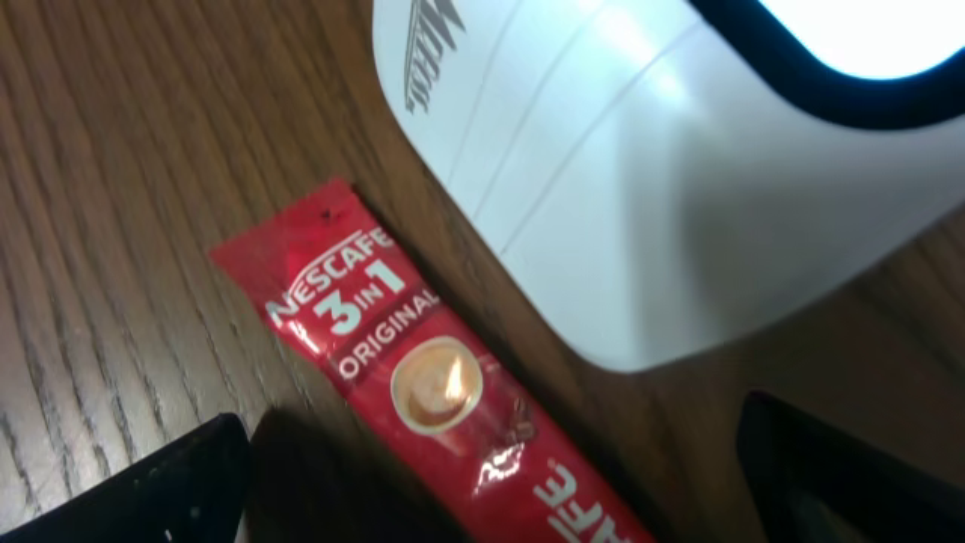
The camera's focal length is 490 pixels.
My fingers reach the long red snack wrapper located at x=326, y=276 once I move 3 cm left, 3 cm up and 2 cm forward.
